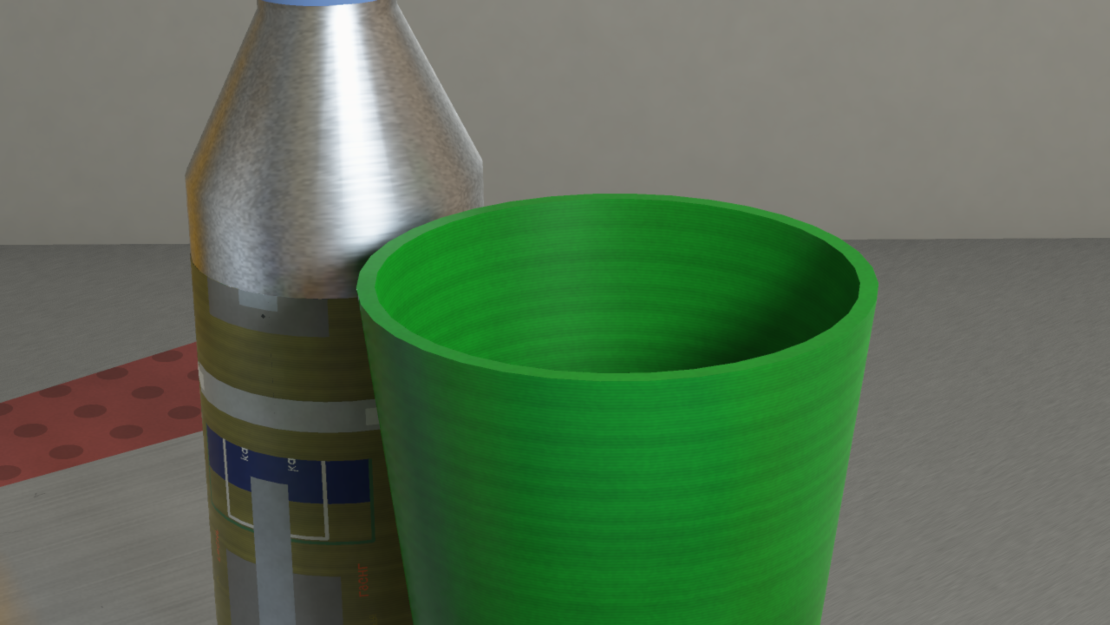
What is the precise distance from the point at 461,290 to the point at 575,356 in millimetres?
28

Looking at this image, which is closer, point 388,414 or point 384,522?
point 388,414

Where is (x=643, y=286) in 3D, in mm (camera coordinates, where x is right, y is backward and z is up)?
(16, -418, 5)

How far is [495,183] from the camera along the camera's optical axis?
2.73 metres

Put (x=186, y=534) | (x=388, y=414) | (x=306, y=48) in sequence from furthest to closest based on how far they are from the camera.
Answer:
1. (x=186, y=534)
2. (x=306, y=48)
3. (x=388, y=414)

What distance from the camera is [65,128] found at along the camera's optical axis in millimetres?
2711

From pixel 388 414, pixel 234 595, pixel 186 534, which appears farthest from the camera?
pixel 186 534

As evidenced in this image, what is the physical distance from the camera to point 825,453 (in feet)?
1.19

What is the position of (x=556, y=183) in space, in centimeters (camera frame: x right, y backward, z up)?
(0.2, -273.5, 15.5)

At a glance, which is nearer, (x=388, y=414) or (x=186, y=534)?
(x=388, y=414)

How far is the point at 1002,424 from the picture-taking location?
2.26 meters

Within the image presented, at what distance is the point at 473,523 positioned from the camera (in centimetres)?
35.8

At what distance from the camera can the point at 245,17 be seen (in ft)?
8.73

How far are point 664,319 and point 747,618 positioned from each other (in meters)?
0.07

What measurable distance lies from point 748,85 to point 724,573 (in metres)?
2.36

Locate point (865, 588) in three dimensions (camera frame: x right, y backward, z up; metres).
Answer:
(0.266, -1.950, -0.237)

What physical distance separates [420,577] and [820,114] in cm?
236.5

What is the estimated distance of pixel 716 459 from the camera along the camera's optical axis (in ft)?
1.14

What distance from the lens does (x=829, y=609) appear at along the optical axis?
191.7 cm

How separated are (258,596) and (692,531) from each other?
12.3 cm

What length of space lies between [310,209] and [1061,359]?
2085 mm

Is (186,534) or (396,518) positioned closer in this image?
(396,518)

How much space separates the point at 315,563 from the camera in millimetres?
435
